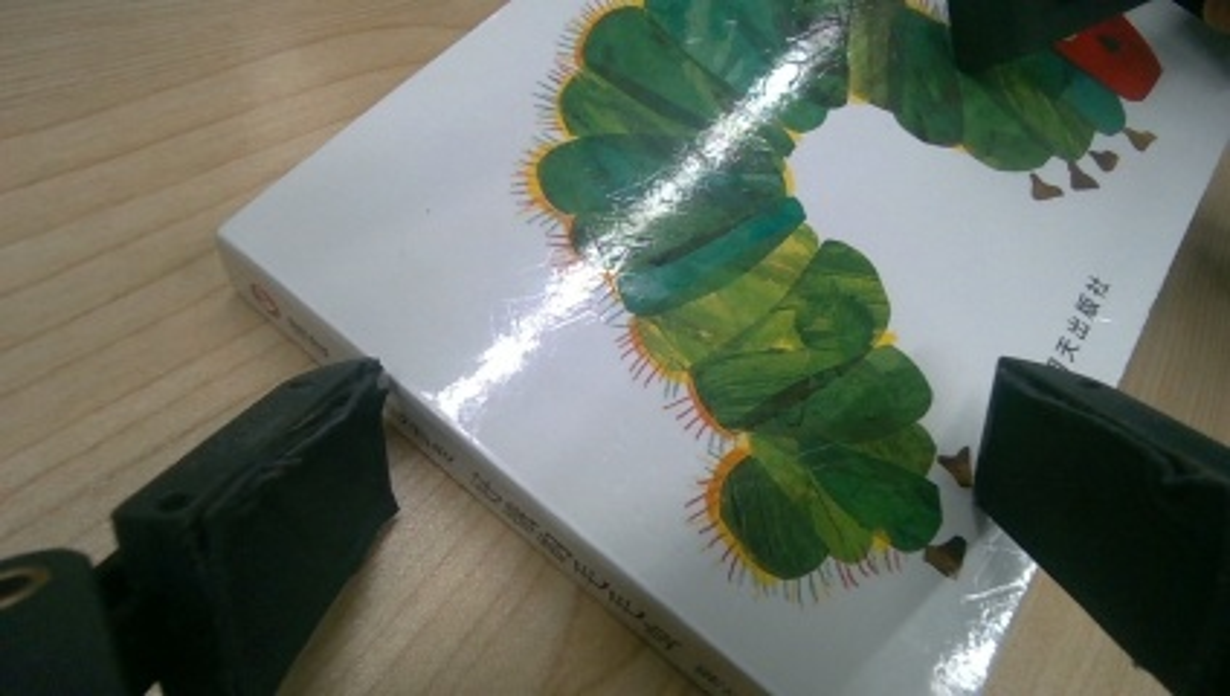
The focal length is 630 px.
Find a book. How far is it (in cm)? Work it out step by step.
Location: (688, 236)
Opposite edges: (306, 346), (1132, 346)
Span in pixels = 1132 − 306 = 826 px
Physical span ≈ 13.4 cm
Distance from the camera = focal length × physical span ÷ span in pixels = 630 × 13.4 ÷ 826 = 10.2 cm
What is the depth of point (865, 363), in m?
0.09
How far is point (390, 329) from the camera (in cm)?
8.3
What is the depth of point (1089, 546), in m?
0.07
